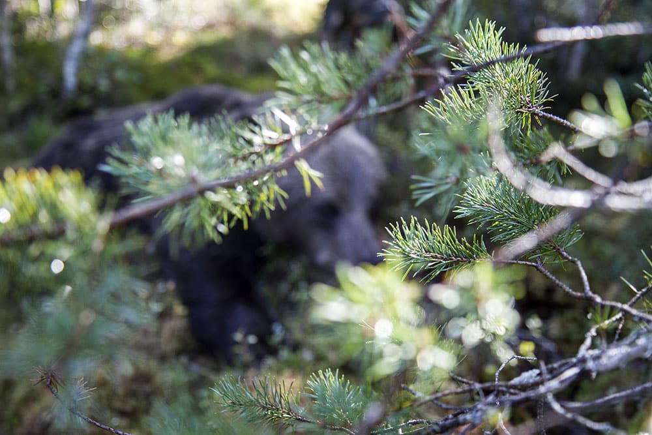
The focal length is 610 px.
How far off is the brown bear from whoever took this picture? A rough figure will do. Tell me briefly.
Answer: The depth of the brown bear is 247 cm.
